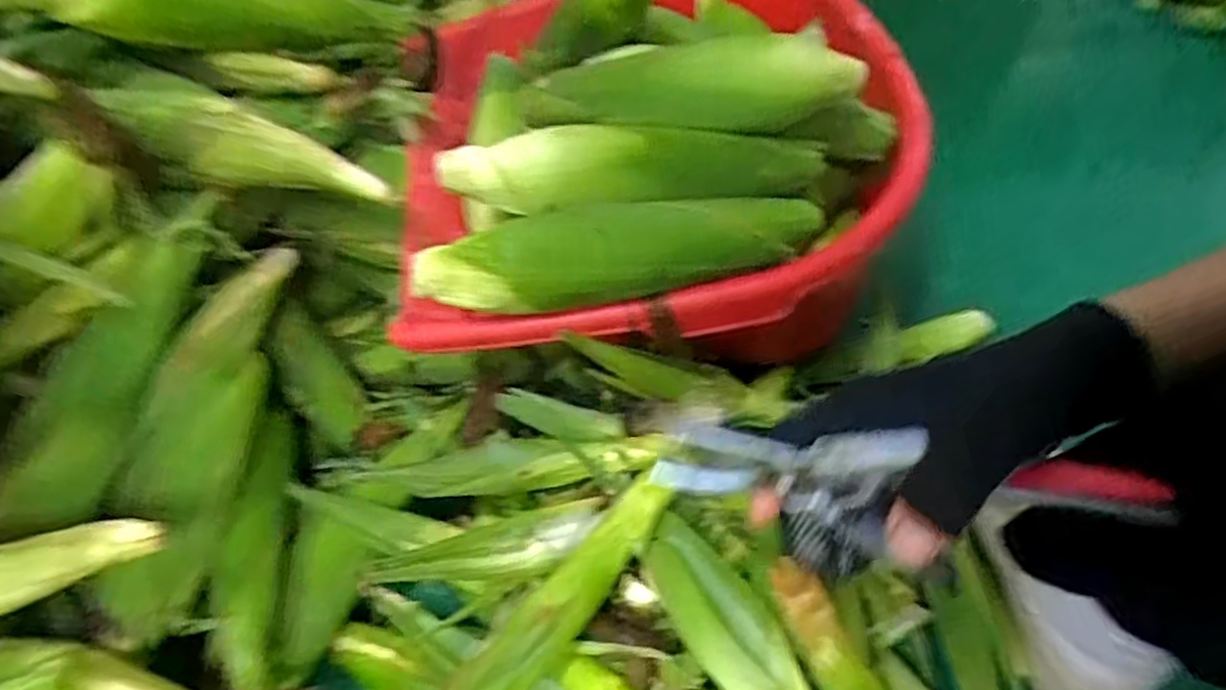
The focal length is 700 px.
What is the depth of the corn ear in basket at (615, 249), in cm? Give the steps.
Edge pixels: (411, 280), (821, 223)
Actual span ≈ 28.3 cm
Span in the image = √((821 - 411)² + (280 - 223)²) = 414 px
Distance from the camera = focal length · actual span / span in the image = 700 · 28.3 / 414 = 47.9 cm
